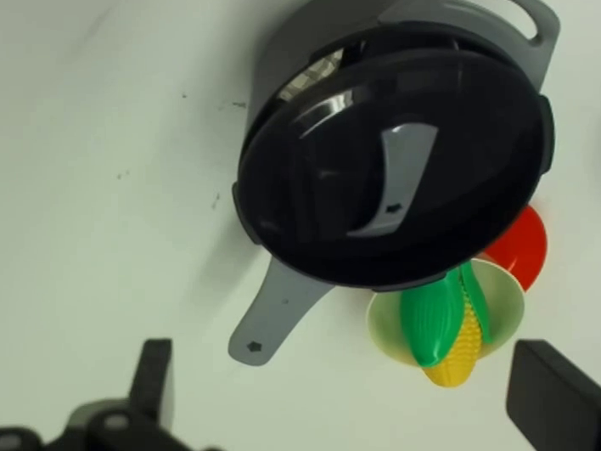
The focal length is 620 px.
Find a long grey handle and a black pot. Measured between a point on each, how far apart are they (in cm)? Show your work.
Long grey handle: pixel (290, 293), depth ≈ 29.2 cm
Black pot: pixel (395, 160), depth ≈ 21.8 cm
Gap in the image plane ≈ 5.5 cm
Depth gap = 29.2 - 21.8 = 7.4 cm
Straight-line distance = sqrt(gap in the image plane^2 + depth gap^2) = sqrt(5.5^2 + 7.4^2) = 9.2 cm
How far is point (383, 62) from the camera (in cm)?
19.5
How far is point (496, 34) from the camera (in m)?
0.210
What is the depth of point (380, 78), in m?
0.199
